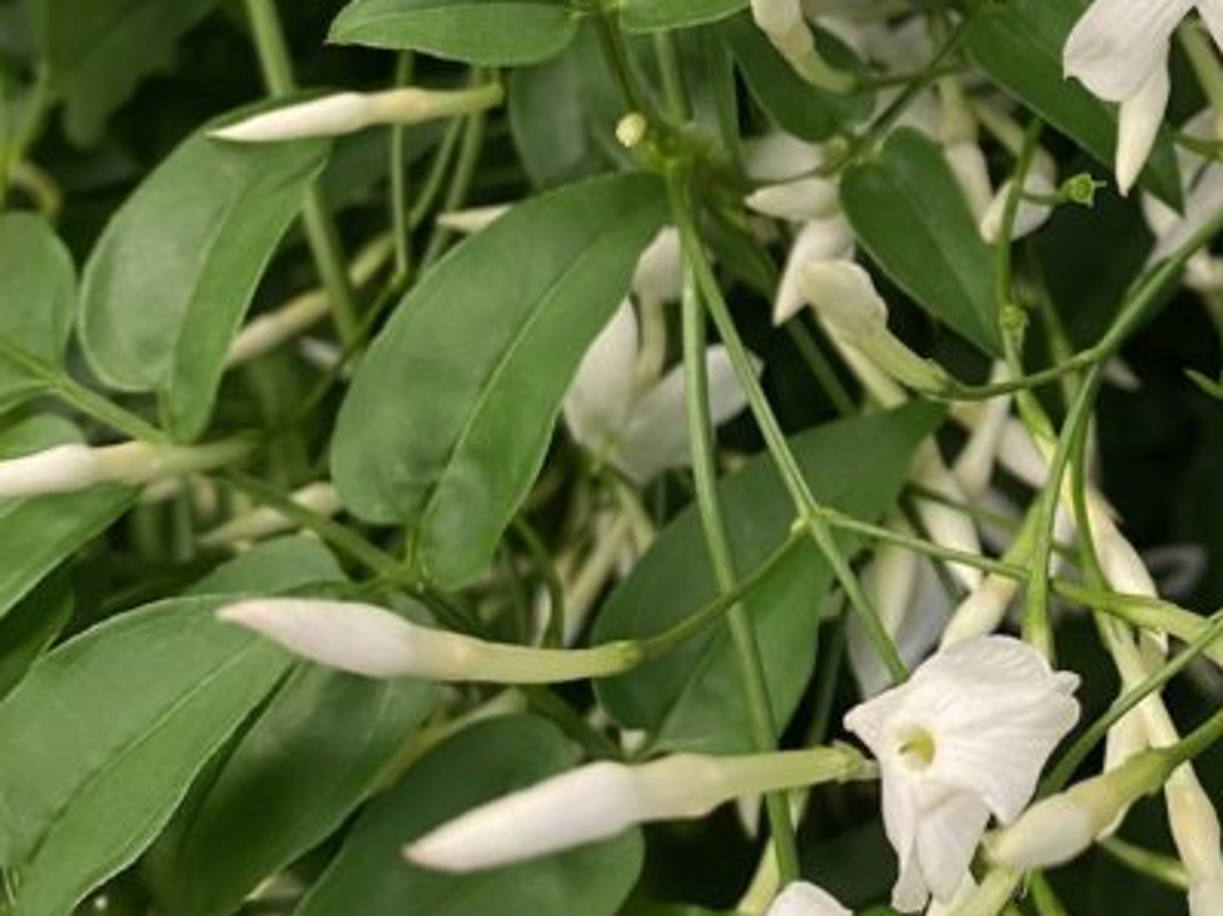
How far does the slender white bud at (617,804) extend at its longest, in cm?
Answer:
2.5 cm.
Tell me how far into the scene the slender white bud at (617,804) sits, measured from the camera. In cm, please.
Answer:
19.4 cm.
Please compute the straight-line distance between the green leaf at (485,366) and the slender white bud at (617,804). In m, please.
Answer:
0.049 m.
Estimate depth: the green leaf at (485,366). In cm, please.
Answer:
23.6 cm.
